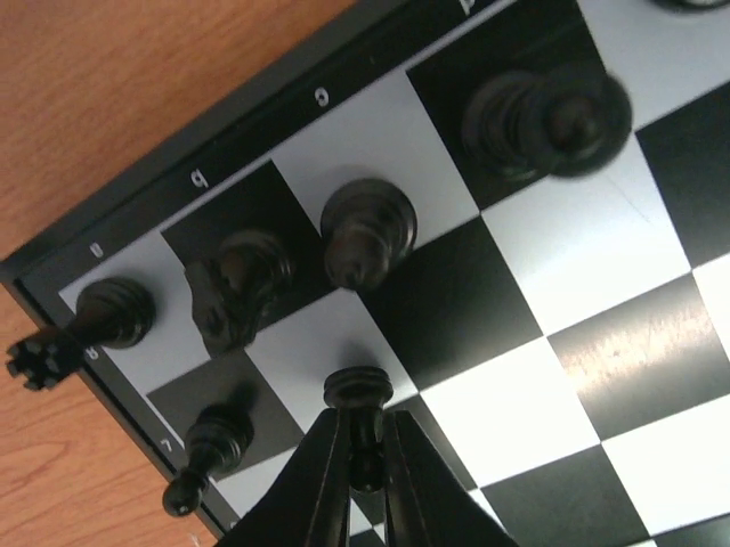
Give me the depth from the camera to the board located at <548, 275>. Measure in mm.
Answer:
94
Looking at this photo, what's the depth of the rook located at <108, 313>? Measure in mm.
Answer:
96
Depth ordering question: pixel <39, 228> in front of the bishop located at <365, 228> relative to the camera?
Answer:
No
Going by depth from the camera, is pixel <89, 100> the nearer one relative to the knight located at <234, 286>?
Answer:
No
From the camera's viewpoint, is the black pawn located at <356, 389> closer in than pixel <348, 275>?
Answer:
No
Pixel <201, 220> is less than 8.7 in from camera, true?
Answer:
Yes
